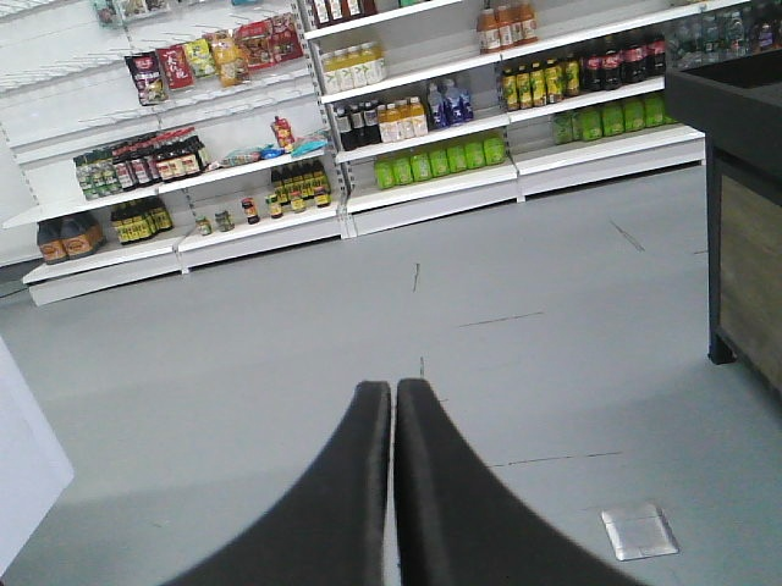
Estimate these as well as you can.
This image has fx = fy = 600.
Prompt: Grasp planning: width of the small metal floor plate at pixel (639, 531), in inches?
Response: I'd estimate 4.5 in.

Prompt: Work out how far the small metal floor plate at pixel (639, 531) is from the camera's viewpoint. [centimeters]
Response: Depth: 118.2 cm.

